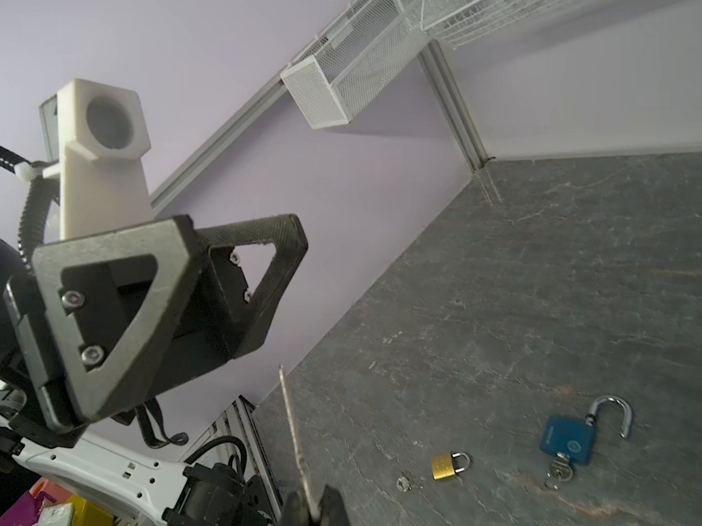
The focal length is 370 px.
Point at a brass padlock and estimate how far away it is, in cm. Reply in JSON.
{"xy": [444, 469], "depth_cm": 41.1}
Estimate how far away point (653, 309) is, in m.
0.390
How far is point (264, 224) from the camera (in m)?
0.153
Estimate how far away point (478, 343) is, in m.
0.503
